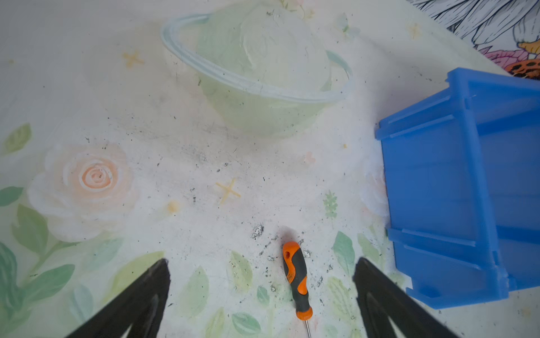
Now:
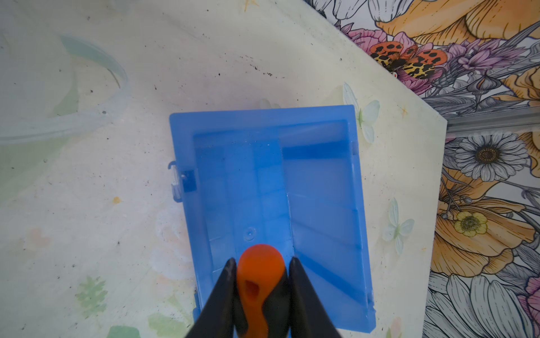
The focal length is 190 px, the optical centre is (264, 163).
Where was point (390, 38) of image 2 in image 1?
[532, 56]
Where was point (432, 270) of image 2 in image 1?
out of view
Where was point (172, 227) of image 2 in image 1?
[372, 173]
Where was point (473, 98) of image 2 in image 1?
out of view
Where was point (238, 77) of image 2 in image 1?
[409, 79]
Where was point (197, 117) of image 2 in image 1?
[468, 69]
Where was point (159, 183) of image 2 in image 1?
[366, 141]
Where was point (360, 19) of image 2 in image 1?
[500, 42]
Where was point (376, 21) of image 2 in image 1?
[519, 42]
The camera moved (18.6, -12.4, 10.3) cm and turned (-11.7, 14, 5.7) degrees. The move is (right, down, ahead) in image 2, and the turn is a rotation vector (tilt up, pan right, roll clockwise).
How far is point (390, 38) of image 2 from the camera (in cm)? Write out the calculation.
Match in image 1: (532, 56)
Lens distortion: small, but non-square pixels can throw off triangulation
Estimated depth ≈ 34.0 cm
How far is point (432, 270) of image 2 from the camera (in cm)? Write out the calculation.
Match in image 1: out of view, so can't triangulate
Estimated depth ≈ 52.5 cm
